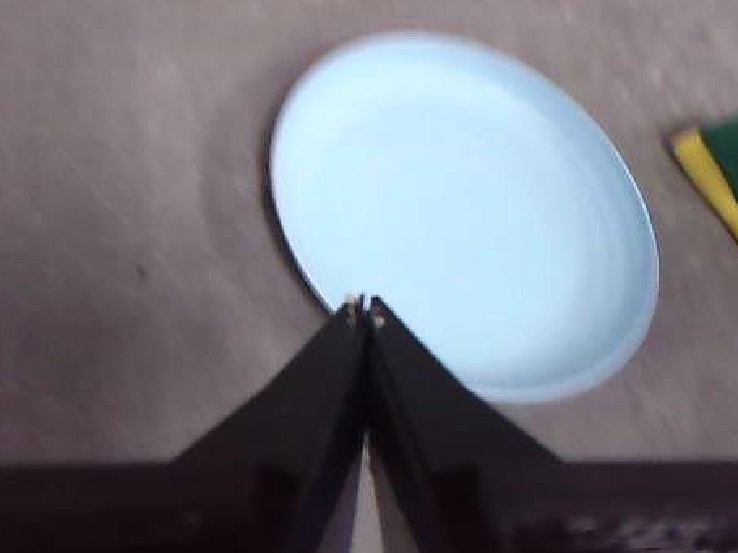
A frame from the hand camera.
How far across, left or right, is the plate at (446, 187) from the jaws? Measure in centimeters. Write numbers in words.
right by four centimetres

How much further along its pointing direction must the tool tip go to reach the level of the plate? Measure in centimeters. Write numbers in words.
twenty-four centimetres

